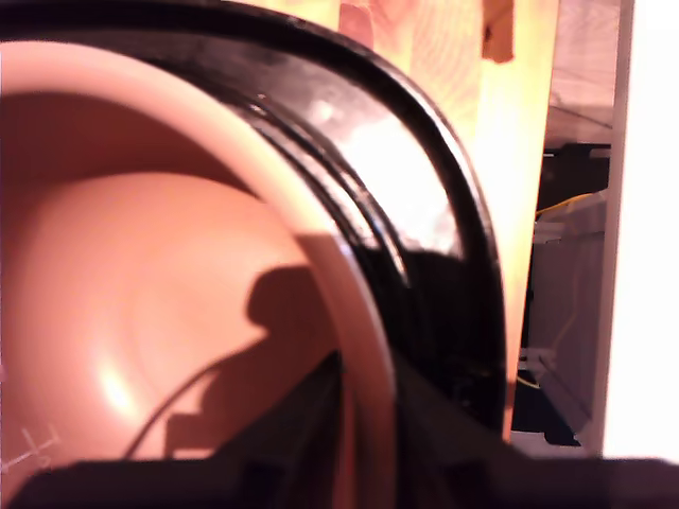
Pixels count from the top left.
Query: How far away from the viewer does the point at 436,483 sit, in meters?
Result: The point at 436,483 sits about 0.080 m away.
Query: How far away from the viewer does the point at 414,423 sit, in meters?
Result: The point at 414,423 sits about 0.093 m away.
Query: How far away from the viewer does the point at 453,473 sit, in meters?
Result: The point at 453,473 sits about 0.071 m away.
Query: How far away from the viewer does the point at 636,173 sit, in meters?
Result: The point at 636,173 sits about 0.203 m away.
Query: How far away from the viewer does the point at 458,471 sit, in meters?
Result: The point at 458,471 sits about 0.069 m away.
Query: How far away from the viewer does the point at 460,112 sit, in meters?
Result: The point at 460,112 sits about 0.186 m away.
